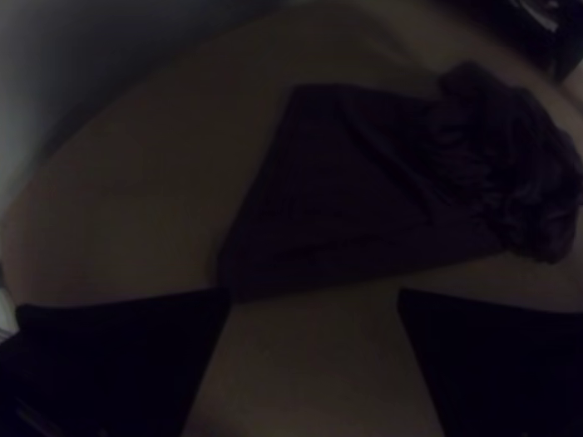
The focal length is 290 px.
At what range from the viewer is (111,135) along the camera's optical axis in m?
0.305

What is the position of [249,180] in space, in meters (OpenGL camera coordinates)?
(-0.040, 0.035, -0.266)

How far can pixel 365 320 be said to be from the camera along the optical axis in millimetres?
215

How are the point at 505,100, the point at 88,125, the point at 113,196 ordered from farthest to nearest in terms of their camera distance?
the point at 88,125 > the point at 113,196 > the point at 505,100

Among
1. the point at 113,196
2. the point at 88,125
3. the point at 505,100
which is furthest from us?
the point at 88,125

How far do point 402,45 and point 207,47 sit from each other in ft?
0.927

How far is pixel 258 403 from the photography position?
0.640 ft

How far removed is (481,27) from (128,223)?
664 mm

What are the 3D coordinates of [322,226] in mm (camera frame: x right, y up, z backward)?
(26, -7, -239)

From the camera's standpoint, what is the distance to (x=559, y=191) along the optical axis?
0.602ft

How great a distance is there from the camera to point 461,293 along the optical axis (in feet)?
0.709

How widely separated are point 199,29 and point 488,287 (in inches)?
22.16

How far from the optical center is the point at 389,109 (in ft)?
0.930

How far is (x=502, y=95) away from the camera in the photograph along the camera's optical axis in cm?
20.1

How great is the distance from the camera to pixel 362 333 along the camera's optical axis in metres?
0.212

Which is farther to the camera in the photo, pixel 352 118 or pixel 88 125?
pixel 88 125

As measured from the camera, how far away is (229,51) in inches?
13.53

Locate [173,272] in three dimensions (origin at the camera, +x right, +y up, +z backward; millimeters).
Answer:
(-106, -48, -238)

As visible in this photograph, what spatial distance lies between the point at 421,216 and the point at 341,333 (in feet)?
0.412

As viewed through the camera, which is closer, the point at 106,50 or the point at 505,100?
the point at 505,100

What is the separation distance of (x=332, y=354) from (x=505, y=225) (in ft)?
0.649

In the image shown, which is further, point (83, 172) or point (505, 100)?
point (83, 172)

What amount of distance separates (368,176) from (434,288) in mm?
118
